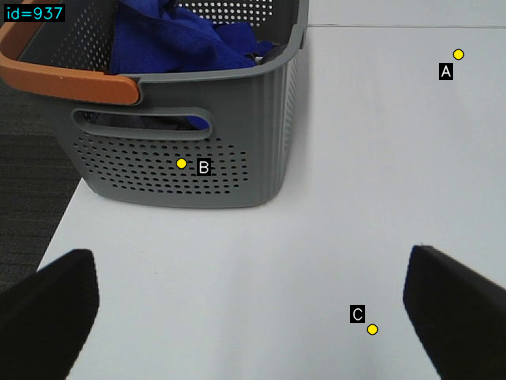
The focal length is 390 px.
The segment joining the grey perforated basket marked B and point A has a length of 485 mm.
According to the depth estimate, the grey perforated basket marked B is 375 mm from the camera.
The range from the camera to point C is 351 mm.
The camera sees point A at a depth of 610 mm.
